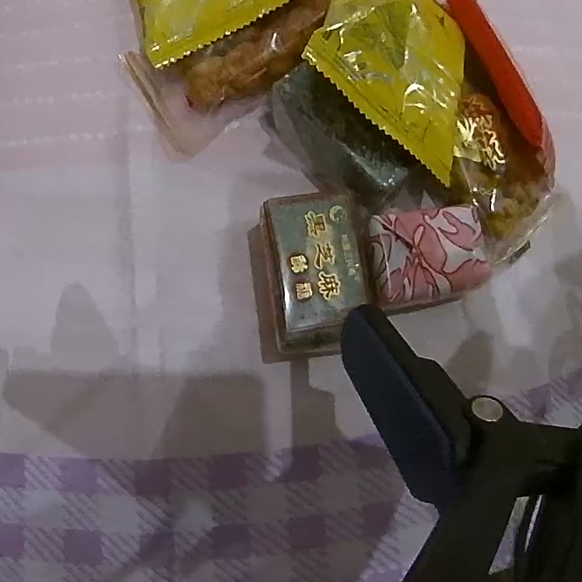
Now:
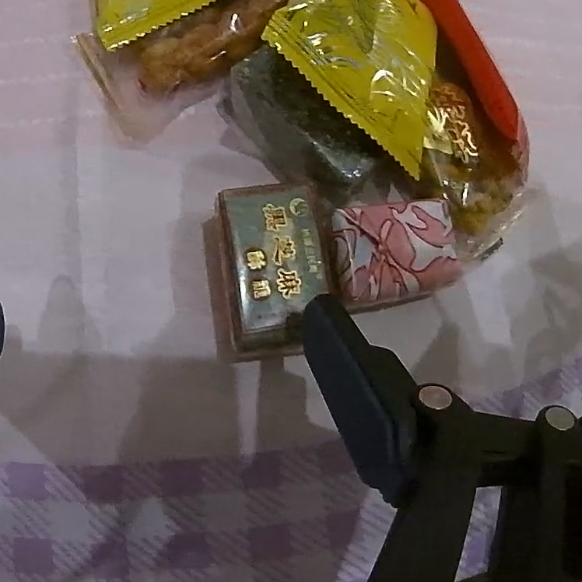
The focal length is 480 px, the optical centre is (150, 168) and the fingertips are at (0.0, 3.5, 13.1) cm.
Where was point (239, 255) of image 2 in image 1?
[283, 259]
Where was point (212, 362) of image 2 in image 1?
[254, 361]
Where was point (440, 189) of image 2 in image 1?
[469, 195]
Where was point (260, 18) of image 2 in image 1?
[298, 36]
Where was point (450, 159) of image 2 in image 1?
[479, 166]
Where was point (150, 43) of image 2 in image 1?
[196, 62]
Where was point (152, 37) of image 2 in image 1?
[197, 56]
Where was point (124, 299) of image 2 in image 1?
[175, 303]
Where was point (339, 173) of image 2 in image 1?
[375, 181]
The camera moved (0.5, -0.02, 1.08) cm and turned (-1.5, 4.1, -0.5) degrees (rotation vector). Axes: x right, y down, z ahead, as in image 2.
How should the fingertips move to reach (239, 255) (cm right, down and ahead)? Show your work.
Match in image 1: (283, 259)
Lens distortion: small
Without the rotation = (283, 259) rotated by (1.5, -4.1, 0.5) degrees = (245, 246)
Shift in y = 246 - 255 = -9 px, too small to triangulate
Depth ≈ 13.4 cm
Right of the camera = (x - centre x) * depth / focal length = (239 - 150) * 13.4 / 480 = 2.5 cm
Down from the camera = (y - centre y) * depth / focal length = (255 - 168) * 13.4 / 480 = 2.4 cm
From the fingertips = (right, down, depth) - fingertips = (2.5, 2.4, 13.4) - (0.0, 3.5, 13.1) = (2.5, -1.1, 0.3) cm
Between the fingers? maybe
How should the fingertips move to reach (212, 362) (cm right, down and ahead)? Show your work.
Match in image 1: (254, 361)
Lens distortion: too large to triangulate
Depth ≈ 14.3 cm
Right of the camera ≈ 2.0 cm
Down from the camera ≈ 6.2 cm
From the fingertips = (right, down, depth) - fingertips = (2.0, 6.2, 14.3) - (0.0, 3.5, 13.1) = (2.0, 2.7, 1.2) cm
Between the fingers? no
